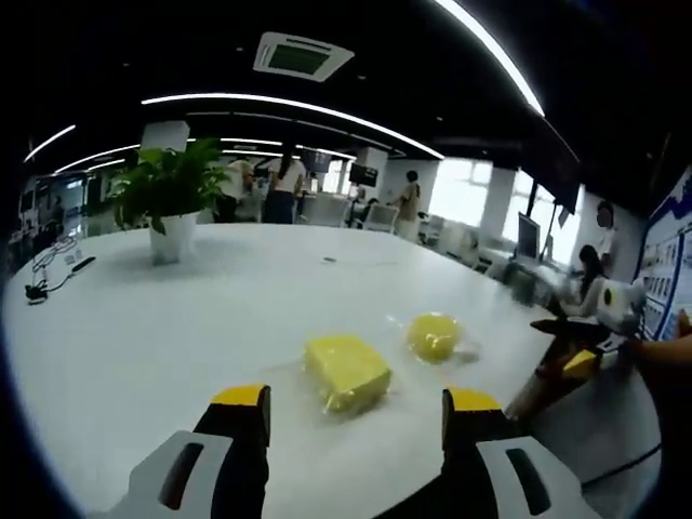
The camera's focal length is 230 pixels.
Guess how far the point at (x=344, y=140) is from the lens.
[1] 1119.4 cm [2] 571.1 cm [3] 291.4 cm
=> 2
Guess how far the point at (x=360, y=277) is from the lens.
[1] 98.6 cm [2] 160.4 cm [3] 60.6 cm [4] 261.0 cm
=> 3
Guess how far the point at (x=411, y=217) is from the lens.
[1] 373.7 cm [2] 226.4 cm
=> 1
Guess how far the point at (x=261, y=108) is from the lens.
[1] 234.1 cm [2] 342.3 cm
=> 2
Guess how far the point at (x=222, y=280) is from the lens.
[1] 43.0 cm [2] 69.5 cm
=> 1
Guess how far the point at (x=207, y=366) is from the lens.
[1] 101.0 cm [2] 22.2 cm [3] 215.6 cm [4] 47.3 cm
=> 2
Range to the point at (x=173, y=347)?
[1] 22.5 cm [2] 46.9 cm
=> 1
